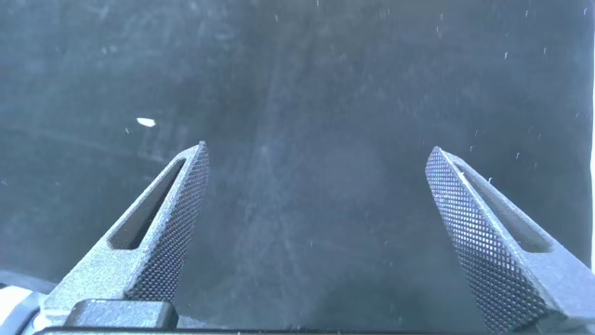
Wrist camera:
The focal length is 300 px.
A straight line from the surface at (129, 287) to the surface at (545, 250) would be 4.2 in long.
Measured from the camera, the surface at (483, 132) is 13.0 in away.
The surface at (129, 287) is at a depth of 2.7 in.
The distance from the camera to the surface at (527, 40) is 13.8 in.
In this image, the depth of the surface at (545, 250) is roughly 3.2 in.
